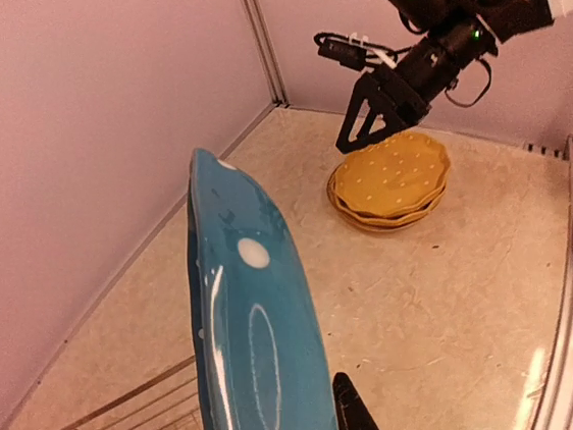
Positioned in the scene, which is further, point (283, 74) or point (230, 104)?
point (283, 74)

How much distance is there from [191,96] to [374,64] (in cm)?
47.3

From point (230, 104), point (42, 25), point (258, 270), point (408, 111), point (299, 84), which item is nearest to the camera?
point (258, 270)

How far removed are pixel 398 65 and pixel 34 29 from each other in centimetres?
52.6

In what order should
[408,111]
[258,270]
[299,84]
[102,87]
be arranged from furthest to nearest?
1. [299,84]
2. [102,87]
3. [408,111]
4. [258,270]

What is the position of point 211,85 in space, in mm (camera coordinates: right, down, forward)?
(-166, -287, 753)

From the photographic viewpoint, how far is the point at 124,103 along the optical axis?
591 millimetres

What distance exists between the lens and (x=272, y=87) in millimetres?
927

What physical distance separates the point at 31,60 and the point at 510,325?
790mm

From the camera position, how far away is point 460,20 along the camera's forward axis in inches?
11.79

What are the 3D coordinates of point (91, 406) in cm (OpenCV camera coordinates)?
(-31.3, 30.8, 46.4)

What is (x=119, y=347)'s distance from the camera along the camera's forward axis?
53.1 cm

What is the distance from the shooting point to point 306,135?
2.587 ft

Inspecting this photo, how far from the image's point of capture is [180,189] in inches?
29.96

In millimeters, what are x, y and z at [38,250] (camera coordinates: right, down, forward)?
(-423, 61, 512)

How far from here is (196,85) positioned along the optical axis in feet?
2.353

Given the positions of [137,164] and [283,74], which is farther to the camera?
[283,74]

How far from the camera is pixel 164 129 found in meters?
0.684

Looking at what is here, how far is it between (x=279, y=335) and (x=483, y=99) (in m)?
0.758

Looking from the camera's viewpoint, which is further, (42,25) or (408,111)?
(42,25)

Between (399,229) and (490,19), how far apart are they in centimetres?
35.0

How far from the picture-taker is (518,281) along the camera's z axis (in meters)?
0.435

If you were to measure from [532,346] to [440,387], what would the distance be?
5.35 inches
